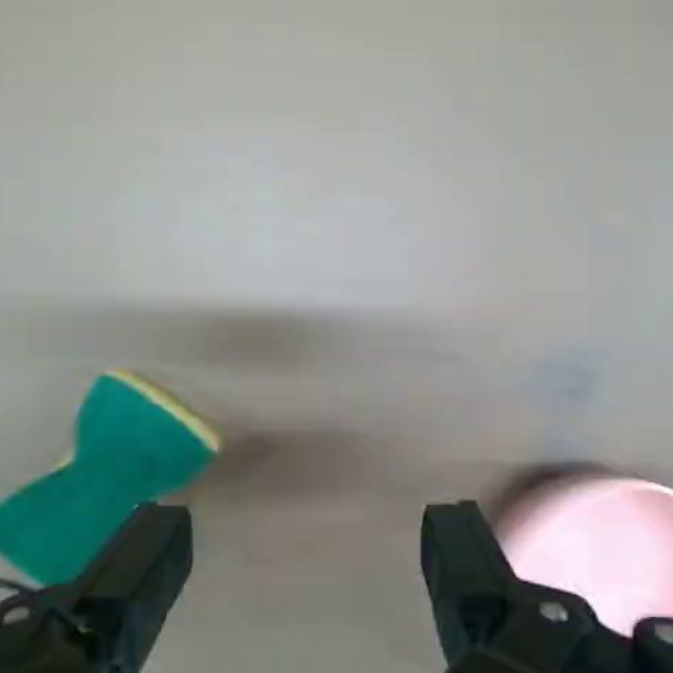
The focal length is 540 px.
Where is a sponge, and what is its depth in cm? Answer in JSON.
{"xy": [103, 471], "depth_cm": 28.1}
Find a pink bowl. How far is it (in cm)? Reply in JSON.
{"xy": [621, 555], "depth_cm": 32.4}
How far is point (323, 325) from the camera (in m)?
0.297
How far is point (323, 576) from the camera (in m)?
0.314
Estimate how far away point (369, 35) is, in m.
0.282
